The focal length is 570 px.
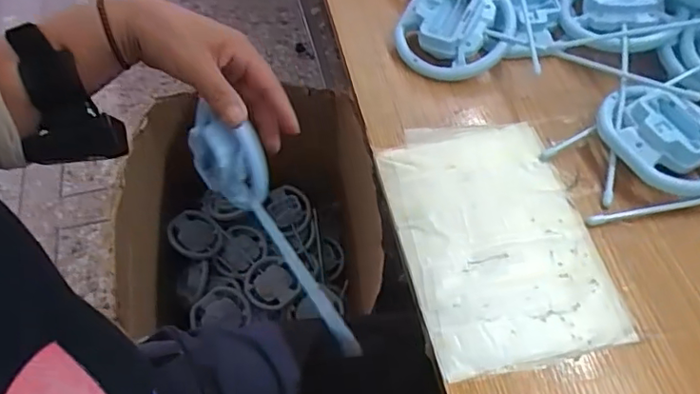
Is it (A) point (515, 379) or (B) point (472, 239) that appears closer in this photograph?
(A) point (515, 379)

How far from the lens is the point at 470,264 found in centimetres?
40.4

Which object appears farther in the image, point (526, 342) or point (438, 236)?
point (438, 236)

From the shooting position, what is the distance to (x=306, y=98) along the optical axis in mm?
1057

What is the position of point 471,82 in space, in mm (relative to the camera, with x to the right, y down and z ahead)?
(113, -107, 531)

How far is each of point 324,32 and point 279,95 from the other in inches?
62.99

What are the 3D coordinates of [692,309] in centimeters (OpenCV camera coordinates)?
(23.7, 7.8, 39.5)

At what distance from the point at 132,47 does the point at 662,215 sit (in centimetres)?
42.3

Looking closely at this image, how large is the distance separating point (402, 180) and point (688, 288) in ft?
0.715

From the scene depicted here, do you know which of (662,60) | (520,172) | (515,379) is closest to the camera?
(515,379)

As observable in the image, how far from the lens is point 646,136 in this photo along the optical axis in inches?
17.12

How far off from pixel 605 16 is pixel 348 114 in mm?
524

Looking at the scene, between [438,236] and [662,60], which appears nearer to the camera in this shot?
[438,236]

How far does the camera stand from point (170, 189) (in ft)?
3.492

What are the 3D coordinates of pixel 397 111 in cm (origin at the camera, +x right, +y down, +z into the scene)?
(4.2, -7.5, 50.6)

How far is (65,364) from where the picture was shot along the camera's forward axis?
8.35 inches

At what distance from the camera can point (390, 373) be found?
1.848 feet

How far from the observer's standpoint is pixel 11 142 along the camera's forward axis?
1.417 ft

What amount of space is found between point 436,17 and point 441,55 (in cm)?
3.8

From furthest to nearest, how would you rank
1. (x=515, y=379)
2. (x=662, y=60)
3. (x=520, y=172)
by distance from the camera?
(x=662, y=60)
(x=520, y=172)
(x=515, y=379)

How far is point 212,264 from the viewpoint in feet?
3.729

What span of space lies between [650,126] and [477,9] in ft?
0.592

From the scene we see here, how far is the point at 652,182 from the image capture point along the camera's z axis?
0.436 metres
